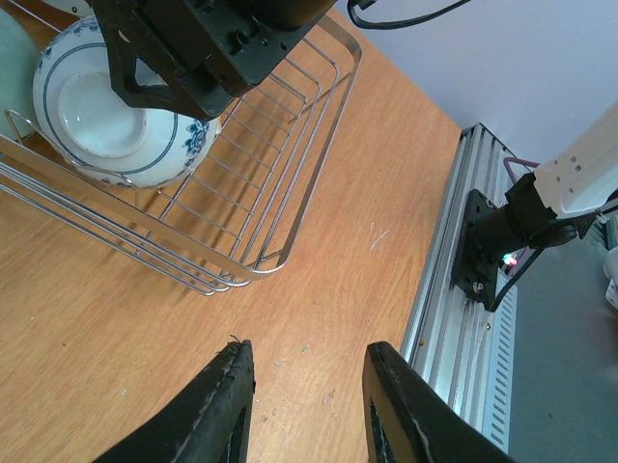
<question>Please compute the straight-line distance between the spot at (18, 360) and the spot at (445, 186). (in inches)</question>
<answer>21.5 inches.</answer>
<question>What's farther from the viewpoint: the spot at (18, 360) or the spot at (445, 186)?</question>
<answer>The spot at (445, 186).</answer>
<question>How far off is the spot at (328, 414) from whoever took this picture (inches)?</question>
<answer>12.7 inches.</answer>
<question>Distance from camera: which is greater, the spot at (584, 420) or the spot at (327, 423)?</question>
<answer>The spot at (584, 420).</answer>
